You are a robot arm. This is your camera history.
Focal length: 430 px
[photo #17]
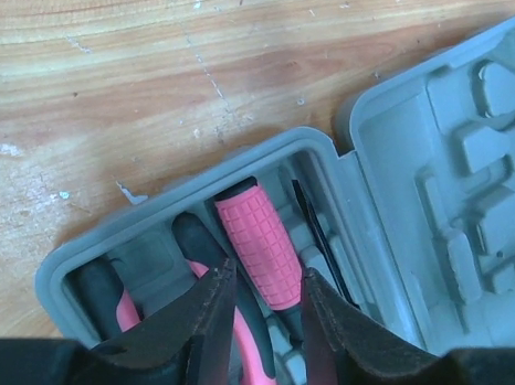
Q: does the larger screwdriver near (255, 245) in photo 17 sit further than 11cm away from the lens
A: Yep
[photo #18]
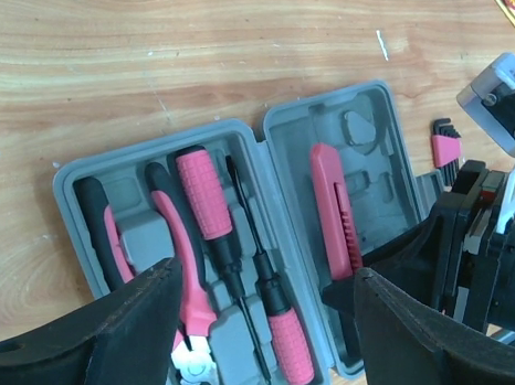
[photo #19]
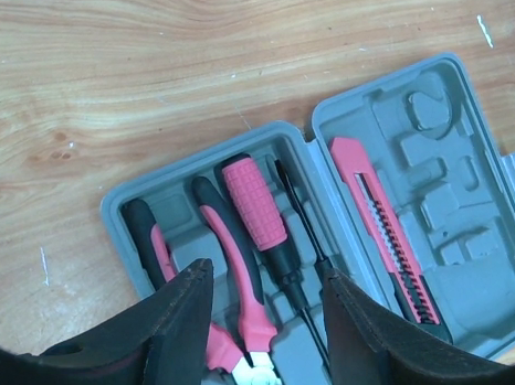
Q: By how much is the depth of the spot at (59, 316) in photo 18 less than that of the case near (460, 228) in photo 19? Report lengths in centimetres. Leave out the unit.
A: 5.8
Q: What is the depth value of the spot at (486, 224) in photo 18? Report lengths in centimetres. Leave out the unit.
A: 19.4
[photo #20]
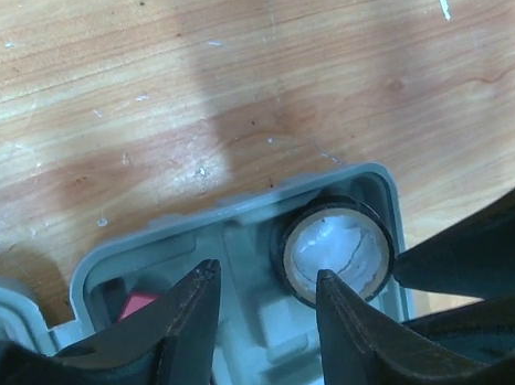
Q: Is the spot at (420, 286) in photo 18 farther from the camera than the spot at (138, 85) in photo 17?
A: Yep
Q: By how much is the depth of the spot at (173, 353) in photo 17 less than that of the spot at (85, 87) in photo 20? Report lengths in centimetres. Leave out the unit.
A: 7.4
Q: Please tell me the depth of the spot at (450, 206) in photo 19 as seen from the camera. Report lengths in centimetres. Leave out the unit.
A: 28.6
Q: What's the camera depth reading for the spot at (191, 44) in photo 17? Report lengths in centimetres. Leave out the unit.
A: 17.3
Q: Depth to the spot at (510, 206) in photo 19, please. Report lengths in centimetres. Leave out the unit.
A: 29.7
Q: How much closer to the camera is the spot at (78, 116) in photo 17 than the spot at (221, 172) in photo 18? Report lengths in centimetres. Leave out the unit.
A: 11.3
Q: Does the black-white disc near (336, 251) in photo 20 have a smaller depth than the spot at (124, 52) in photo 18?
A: Yep
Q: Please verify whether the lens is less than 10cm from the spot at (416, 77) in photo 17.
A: Nope
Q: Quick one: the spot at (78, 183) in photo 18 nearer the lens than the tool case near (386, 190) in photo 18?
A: Yep
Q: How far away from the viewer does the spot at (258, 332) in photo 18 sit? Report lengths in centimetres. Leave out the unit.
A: 27.5
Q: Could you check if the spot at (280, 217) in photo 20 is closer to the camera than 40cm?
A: Yep
